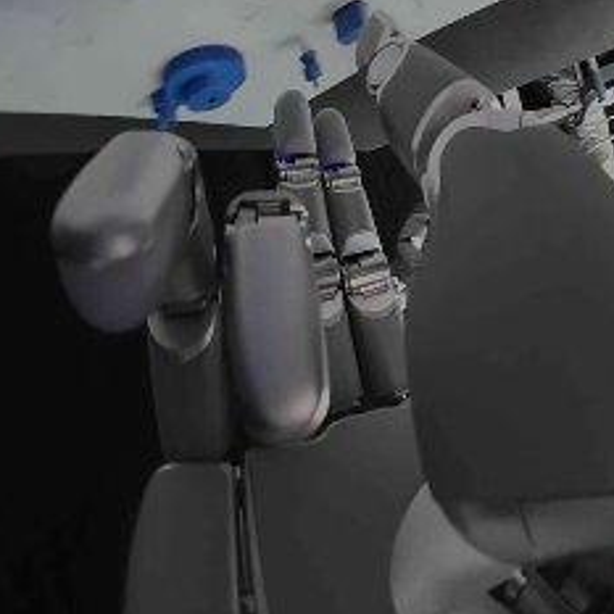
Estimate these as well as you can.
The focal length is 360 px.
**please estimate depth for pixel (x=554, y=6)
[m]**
Approx. 0.247 m.

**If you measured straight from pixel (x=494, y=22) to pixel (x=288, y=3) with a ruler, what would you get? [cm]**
Approx. 23.2 cm.

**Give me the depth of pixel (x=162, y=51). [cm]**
Approx. 19.9 cm.

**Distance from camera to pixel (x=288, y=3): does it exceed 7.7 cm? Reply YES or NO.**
YES.

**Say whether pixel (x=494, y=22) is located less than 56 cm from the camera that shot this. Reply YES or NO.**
YES.

